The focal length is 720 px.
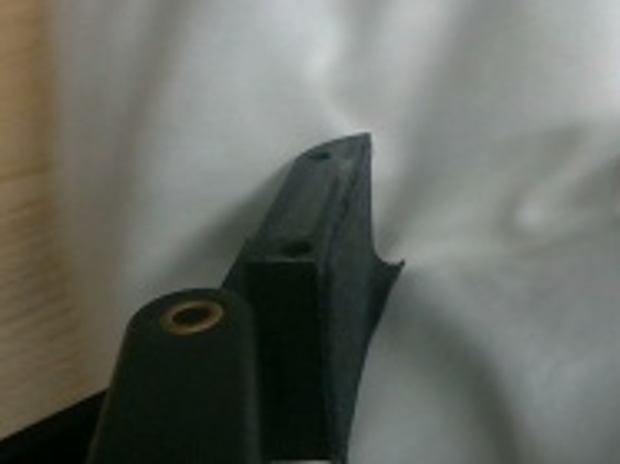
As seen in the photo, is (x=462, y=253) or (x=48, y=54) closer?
(x=462, y=253)

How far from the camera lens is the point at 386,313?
0.109 m

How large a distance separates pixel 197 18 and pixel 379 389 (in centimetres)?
7.0

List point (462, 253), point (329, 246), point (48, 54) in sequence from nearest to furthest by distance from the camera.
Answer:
point (329, 246), point (462, 253), point (48, 54)

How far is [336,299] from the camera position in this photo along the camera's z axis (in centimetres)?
8.3

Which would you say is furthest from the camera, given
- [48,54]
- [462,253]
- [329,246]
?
[48,54]

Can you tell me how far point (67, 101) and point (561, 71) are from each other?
0.094m

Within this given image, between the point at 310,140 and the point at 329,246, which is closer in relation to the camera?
the point at 329,246

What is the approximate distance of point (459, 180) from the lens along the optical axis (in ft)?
0.399

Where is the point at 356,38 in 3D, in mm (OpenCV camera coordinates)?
(8, -35, 128)

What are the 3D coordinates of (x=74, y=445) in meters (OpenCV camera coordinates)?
(-0.022, 0.020, 0.075)

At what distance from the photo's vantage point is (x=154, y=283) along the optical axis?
0.112 m

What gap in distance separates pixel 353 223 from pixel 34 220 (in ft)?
0.269

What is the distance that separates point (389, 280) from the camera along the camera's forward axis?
0.371 feet

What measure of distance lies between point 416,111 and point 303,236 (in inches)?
2.02

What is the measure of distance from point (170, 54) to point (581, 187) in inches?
2.88

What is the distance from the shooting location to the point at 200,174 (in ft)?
0.383

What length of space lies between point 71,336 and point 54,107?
0.050m

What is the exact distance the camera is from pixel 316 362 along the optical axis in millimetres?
80

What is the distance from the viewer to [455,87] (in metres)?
0.124

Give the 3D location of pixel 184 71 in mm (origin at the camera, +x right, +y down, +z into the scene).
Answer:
(-20, -26, 121)

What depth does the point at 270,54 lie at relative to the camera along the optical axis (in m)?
0.124
